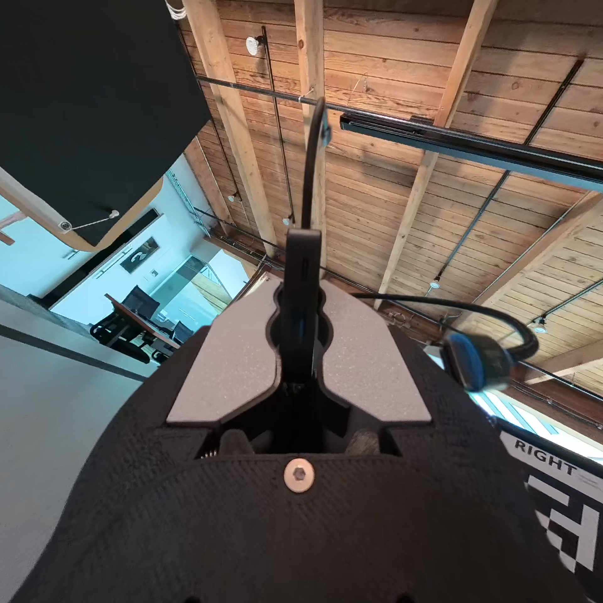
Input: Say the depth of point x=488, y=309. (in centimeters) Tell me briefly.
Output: Point x=488, y=309 has a depth from the camera of 23.0 cm.
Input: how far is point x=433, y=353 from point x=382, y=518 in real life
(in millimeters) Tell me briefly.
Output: The estimated distance from point x=433, y=353 to point x=382, y=518 is 4212 mm.
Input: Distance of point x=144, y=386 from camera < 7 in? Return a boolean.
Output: true
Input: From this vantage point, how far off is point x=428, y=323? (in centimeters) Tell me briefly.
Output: From where the picture was taken, point x=428, y=323 is about 450.9 cm away.
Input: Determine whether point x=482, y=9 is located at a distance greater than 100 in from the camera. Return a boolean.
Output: false
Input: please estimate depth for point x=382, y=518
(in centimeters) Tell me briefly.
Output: Point x=382, y=518 sits 4.4 cm from the camera.
